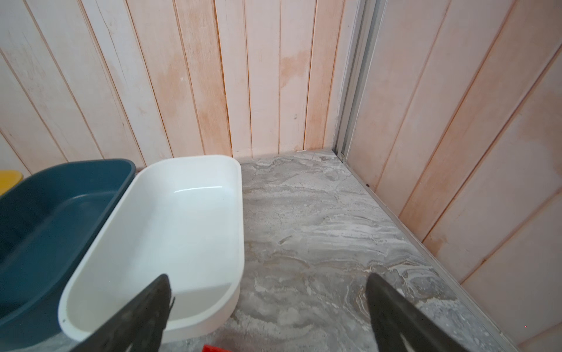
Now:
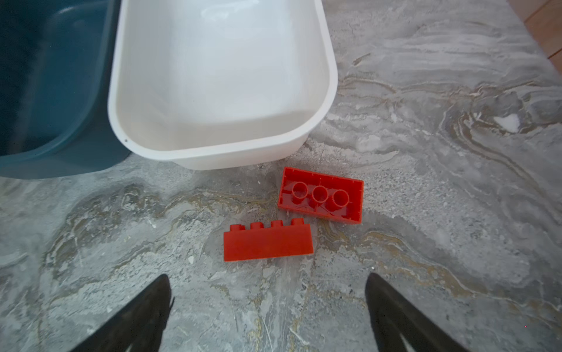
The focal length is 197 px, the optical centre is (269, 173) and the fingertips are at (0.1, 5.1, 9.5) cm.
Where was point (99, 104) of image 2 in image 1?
[61, 282]
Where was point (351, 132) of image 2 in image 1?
[274, 304]
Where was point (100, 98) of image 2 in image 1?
[65, 276]
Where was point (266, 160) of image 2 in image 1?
[195, 335]
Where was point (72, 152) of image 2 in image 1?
[16, 326]
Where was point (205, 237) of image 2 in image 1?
out of view
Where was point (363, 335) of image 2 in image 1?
out of view
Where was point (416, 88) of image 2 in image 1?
[324, 264]
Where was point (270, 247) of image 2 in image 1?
out of view
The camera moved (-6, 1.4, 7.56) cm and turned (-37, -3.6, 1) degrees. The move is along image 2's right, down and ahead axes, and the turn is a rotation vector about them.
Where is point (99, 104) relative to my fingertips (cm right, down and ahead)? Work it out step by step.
Match in image 1: (61, 282)
Lens distortion: small, but non-square pixels can throw off triangulation
Depth ≈ 14.9 cm
Right of the camera ≈ -12.9 cm
Down from the camera ≈ -4.9 cm
From the fingertips = (right, down, depth) - fingertips = (-12.9, -4.9, 14.9) - (0.1, 5.1, 9.5) = (-13.0, -10.0, 5.4) cm
Between the fingers? no
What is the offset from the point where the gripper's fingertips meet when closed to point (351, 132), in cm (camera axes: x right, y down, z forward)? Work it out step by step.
Match in image 1: (274, 304)
Lens distortion: small
Without the rotation = (274, 304) rotated by (37, 3.6, -1) degrees = (286, 161)
Shift in x = 286 - 351 = -65 px
Pixels from centre = 286 - 269 = 17 px
Depth = (focal length · move right - pixels from centre · move ahead) / shift = (197 · (-6) - 17 · 7.56) / (-65) = (-1182 - 128.52) / (-65) = -1310.52 / (-65) = 20.2 cm
Right of the camera ≈ 8.4 cm
Down from the camera ≈ -3.9 cm
From the fingertips = (right, down, depth) - fingertips = (8.4, -3.9, 20.2) - (0.1, 5.1, 9.5) = (8.3, -9.0, 10.7) cm
Between the fingers? no
